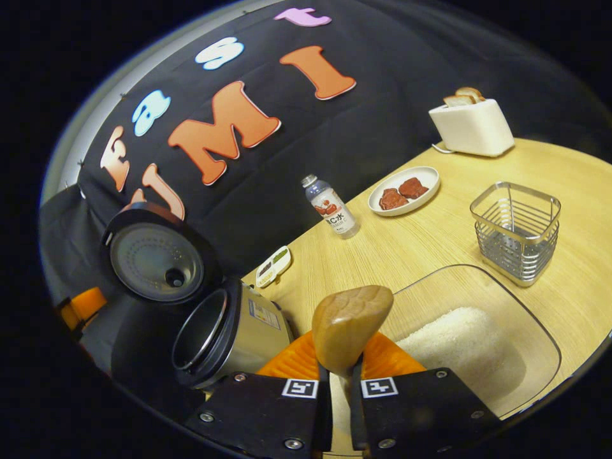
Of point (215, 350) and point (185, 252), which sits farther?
point (185, 252)

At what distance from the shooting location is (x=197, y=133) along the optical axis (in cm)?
56.8

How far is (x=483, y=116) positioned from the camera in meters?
0.242

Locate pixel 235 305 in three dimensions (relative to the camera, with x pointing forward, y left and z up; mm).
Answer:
(253, 101, -117)

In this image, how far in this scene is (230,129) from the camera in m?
0.576

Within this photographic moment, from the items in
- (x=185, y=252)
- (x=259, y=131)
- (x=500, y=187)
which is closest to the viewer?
(x=500, y=187)

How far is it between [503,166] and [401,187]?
11.40 inches

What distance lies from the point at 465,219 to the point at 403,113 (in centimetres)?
53.4

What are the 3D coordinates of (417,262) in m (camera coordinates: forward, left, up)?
(0.295, -0.183, -0.062)

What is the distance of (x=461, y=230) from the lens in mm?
270

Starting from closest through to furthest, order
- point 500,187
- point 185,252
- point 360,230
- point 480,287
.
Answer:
point 500,187 < point 480,287 < point 185,252 < point 360,230

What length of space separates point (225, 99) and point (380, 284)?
2.495ft

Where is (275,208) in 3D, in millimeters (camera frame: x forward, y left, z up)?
(731, 113, 87)

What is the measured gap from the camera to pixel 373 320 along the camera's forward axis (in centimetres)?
7.3

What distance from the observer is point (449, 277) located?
0.739 feet

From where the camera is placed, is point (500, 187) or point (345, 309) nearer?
point (345, 309)

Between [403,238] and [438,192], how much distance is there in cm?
16.3

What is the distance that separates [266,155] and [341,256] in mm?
447

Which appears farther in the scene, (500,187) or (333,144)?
(333,144)

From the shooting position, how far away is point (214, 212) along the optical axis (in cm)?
72.2

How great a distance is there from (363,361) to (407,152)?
759 millimetres

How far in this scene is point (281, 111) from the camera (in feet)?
1.833

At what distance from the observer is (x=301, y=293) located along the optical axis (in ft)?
1.510
